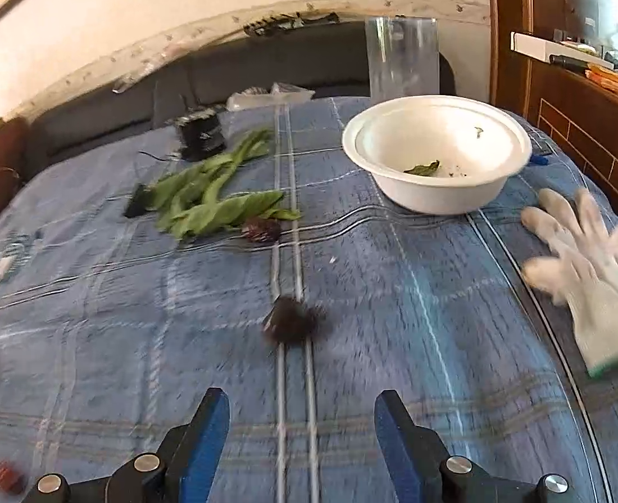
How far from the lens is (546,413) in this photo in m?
0.120

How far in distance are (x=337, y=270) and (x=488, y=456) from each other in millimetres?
141

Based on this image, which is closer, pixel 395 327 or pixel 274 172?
pixel 395 327

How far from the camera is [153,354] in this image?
18.4cm

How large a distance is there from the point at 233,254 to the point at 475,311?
0.167 meters

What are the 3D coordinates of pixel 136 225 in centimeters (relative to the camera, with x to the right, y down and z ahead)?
(-16.9, -3.1, 31.1)

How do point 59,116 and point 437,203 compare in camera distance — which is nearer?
point 437,203

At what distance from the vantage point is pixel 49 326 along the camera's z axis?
0.677ft

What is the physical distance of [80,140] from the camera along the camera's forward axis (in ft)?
3.982

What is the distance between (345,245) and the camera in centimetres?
23.8

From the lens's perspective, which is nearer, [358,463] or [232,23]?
[358,463]

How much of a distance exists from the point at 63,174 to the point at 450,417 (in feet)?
2.220

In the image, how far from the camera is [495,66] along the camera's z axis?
982mm

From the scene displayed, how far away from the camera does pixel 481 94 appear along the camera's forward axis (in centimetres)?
121.3

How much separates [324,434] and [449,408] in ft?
0.197

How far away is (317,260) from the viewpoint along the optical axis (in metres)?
0.231

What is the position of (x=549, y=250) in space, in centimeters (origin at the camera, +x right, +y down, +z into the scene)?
(17.7, -0.8, 21.1)

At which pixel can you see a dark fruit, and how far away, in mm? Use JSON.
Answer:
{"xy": [291, 321], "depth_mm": 178}
